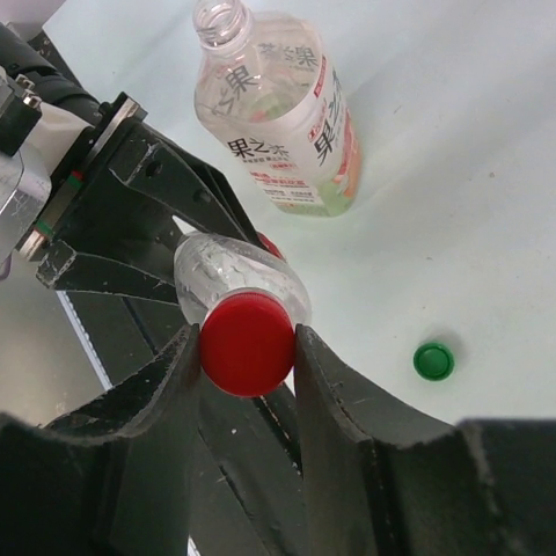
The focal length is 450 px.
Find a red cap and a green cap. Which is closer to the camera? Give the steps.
Red cap: at (248, 336), depth ≈ 13.8 cm
Green cap: at (433, 358), depth ≈ 36.0 cm
Compare the depths: 13.8 < 36.0
Answer: red cap
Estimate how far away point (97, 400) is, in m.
0.086
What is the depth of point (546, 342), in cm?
33.6
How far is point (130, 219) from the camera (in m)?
0.222
